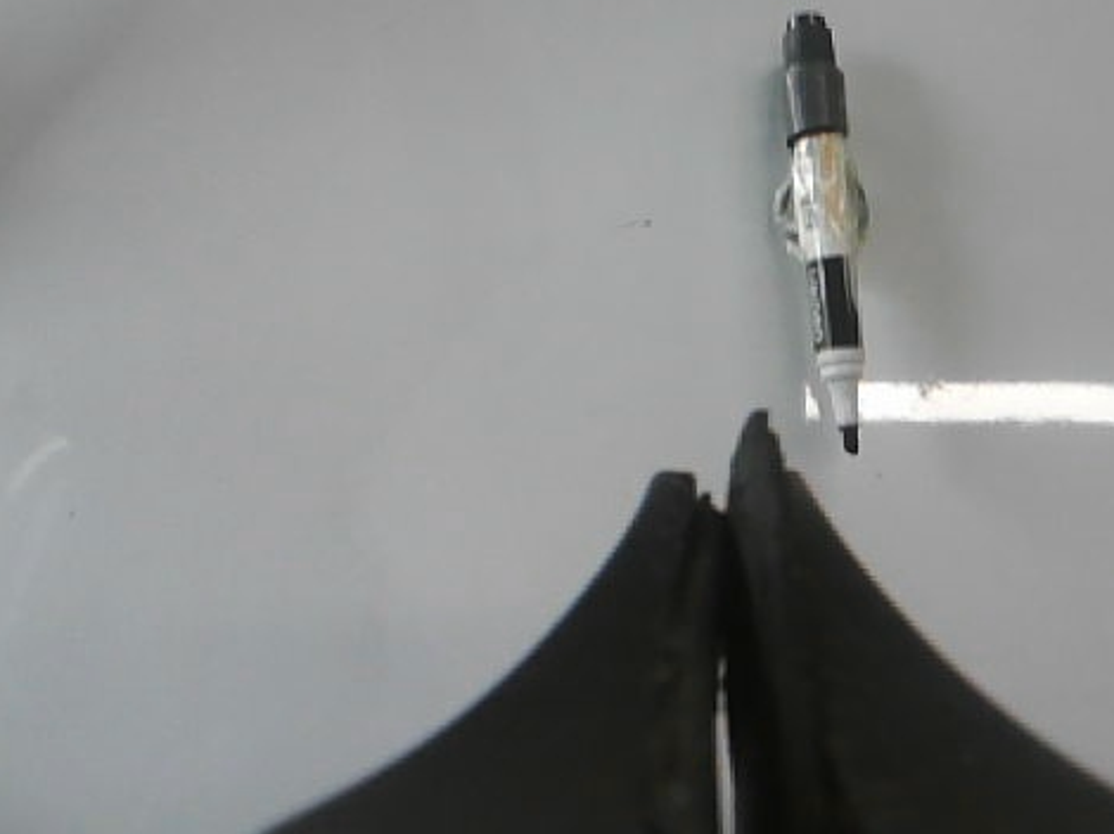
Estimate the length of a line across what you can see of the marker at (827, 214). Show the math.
Actual size ≈ 13.6 cm
Opposite edges: (814, 12), (842, 439)
Apparent size = √((842 - 814)² + (439 - 12)²) = 428 px
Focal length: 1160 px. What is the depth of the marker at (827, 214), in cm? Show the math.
Depth = focal length · actual size / apparent size = 1160 · 13.6 / 428 = 36.9 cm
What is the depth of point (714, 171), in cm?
38.2
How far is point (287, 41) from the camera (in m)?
0.389
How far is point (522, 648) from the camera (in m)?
0.356
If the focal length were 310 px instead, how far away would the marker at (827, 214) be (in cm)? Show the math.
Depth = focal length · actual size / apparent size = 310 · 13.6 / 428 = 9.9 cm
